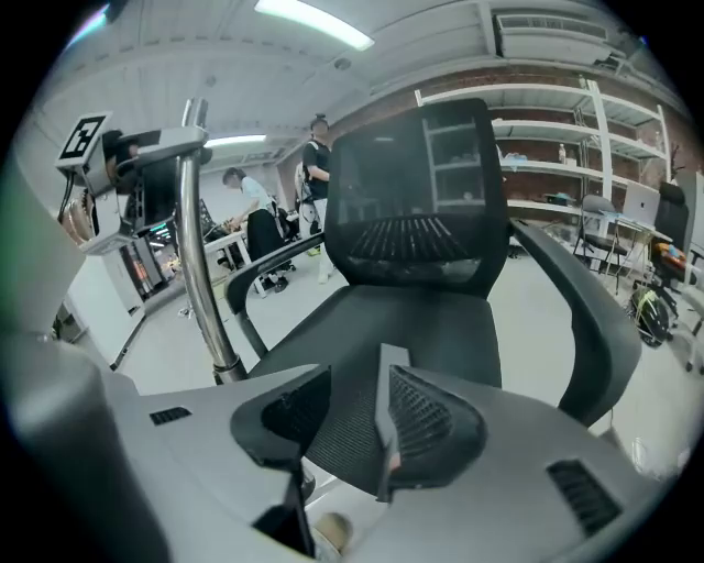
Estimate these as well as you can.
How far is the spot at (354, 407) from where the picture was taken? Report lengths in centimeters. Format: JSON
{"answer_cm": 23.2}

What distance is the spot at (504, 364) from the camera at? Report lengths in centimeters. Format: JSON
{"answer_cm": 65.8}

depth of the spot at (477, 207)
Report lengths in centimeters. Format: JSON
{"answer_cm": 29.3}

